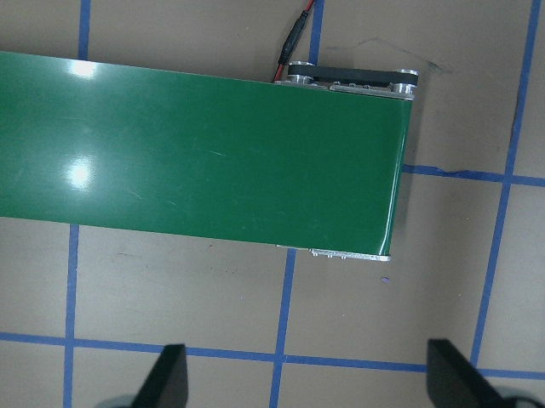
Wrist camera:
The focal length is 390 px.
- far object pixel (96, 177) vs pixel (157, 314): pixel (157, 314)
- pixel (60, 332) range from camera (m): 0.451
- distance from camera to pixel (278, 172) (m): 0.370
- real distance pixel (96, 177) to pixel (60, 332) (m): 0.210
